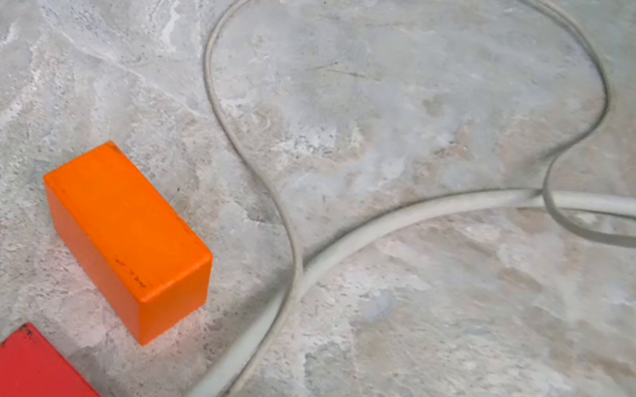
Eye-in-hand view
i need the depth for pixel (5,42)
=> approximately 24.5 cm
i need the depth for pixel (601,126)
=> approximately 29.6 cm
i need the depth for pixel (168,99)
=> approximately 24.4 cm
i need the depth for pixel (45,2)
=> approximately 27.1 cm
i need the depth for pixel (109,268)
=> approximately 15.4 cm
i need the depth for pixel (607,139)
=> approximately 29.4 cm
